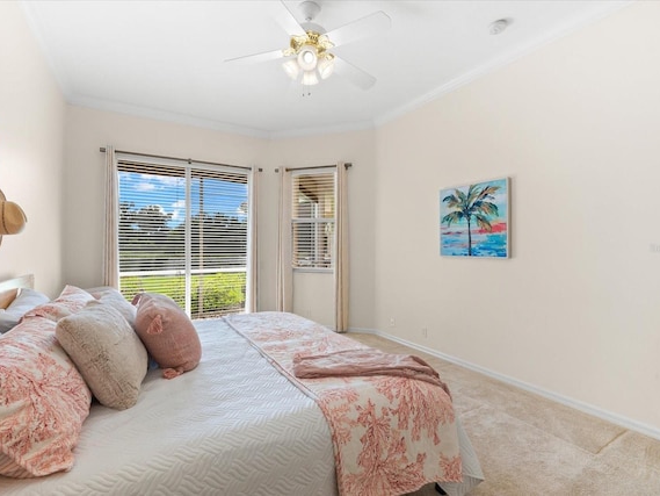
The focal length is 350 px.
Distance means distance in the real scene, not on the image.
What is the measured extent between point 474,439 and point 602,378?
1120 millimetres

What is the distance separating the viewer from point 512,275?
312 cm

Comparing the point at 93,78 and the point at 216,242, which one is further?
the point at 216,242

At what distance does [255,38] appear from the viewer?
2860mm

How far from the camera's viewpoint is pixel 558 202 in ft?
9.14

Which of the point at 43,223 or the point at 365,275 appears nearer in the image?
the point at 43,223

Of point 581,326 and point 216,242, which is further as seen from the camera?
point 216,242

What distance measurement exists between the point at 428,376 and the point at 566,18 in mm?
2816

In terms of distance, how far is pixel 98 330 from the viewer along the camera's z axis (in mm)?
1368

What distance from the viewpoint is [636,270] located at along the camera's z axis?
237cm

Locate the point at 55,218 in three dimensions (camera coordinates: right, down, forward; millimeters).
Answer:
(-2718, -286, 3381)

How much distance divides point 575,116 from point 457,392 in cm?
234

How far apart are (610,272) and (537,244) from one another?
541mm

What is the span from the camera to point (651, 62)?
2301 millimetres

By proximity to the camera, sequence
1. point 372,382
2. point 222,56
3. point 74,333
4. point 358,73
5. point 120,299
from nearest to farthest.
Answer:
point 74,333 → point 372,382 → point 120,299 → point 358,73 → point 222,56

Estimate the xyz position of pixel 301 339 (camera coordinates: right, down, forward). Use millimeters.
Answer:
(-195, 611, 2316)

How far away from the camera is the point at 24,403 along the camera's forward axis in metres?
0.99

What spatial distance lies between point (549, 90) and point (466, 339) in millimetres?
2321

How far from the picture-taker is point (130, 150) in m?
4.12

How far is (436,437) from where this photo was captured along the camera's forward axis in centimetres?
155

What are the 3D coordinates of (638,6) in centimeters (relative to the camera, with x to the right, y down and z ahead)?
(203, -159, 234)

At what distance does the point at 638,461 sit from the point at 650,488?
0.25 meters

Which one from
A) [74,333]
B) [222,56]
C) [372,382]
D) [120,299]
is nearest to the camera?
[74,333]
